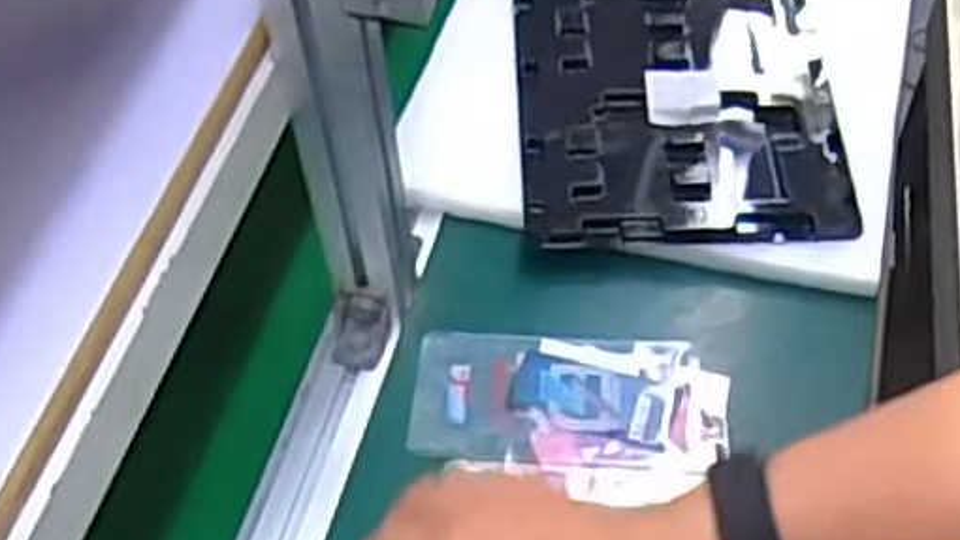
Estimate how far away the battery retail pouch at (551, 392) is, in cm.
74.6
